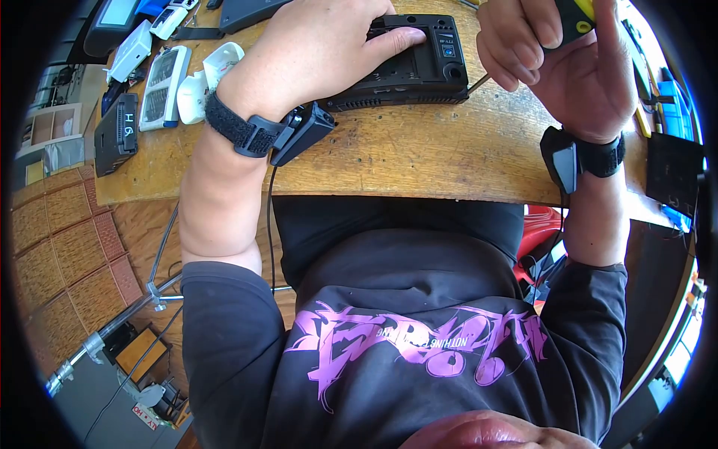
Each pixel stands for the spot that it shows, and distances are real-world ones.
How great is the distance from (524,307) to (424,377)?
0.622 feet

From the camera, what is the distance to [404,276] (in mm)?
300

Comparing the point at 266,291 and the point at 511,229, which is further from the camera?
the point at 511,229

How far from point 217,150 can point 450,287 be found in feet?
1.004

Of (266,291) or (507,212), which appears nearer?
(266,291)

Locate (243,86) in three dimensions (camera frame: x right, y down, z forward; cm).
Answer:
(-7.9, -9.5, 11.9)

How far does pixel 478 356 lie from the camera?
21.7 cm

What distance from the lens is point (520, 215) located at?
15.98 inches

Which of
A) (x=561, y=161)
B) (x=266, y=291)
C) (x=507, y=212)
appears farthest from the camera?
(x=507, y=212)

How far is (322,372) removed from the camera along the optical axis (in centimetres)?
21.2

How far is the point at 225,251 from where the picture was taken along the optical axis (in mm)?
243

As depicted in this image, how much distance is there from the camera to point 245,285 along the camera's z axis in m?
0.252

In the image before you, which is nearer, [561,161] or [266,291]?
[561,161]

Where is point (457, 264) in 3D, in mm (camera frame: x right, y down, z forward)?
(138, 53, 307)

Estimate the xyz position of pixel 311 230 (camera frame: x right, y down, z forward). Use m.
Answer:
(-0.095, 0.007, 0.434)

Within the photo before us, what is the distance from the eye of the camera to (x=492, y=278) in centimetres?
31.0

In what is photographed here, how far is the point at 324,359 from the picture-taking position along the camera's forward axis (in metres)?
0.229

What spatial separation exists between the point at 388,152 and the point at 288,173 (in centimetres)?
11.7

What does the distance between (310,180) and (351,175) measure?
4.8 cm

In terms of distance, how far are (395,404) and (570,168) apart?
10.69 inches

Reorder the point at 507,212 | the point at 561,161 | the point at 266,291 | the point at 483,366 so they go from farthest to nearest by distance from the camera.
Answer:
the point at 507,212
the point at 266,291
the point at 483,366
the point at 561,161

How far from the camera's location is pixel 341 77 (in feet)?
0.469
